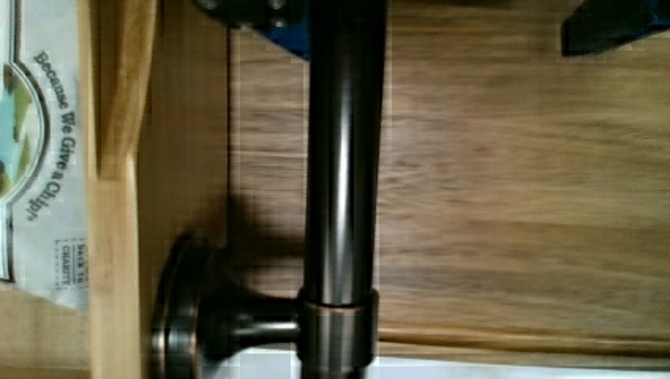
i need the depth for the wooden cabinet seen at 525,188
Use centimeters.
20.7 centimetres
